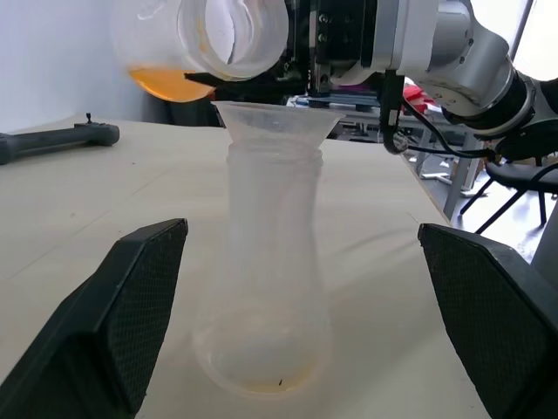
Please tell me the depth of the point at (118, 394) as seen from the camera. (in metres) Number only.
0.062

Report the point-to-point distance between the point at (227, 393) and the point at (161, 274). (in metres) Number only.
0.140

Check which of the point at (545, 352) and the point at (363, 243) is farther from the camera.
point at (363, 243)

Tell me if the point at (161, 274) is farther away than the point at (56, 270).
Nope

